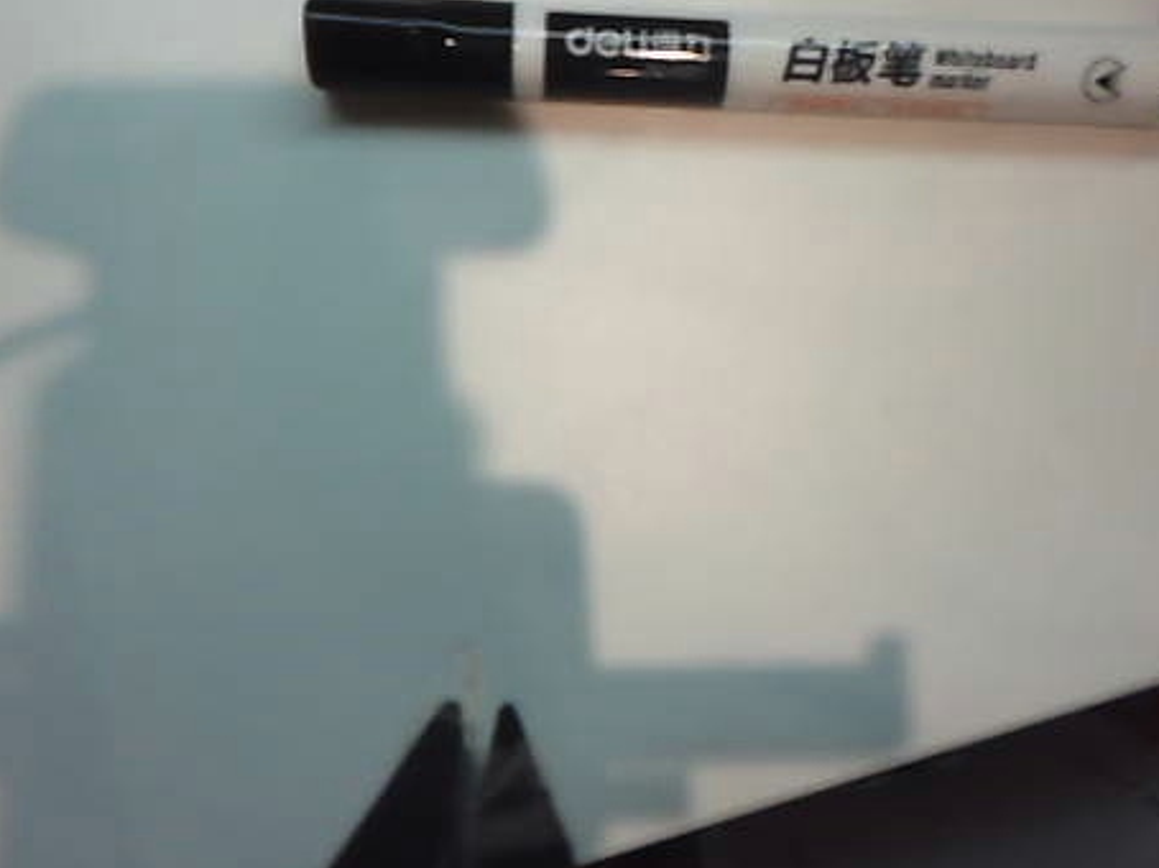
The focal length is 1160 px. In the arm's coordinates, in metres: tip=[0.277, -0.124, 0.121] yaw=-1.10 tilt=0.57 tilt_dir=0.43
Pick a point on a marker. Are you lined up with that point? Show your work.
Marker: at (368, 42)
Going straight down, the gripper lands at: (512, 560)
Error right in the image: about -0.023 m
Error up in the image: about 0.079 m
Image right, in the arm's axes = (cos(yaw), sin(yaw)) = (cos(-1.10), sin(-1.10)) = (0.454, -0.891)
Image up, in the arm's axes = (-sin(yaw), cos(yaw)) = (0.891, 0.454)
Move = error right * image right + error up * image up = -0.023 * (0.454, -0.891) + 0.079 * (0.891, 0.454) = (0.060, 0.056) m
Goal = tip + move = (0.277, -0.124) + (0.060, 0.056) = (0.337, -0.068) m
Distance to move = sqrt(0.060^2 + 0.056^2) = 0.082 m
Lined up (within 0.02 m)? 0.082 >= 0.02, so no
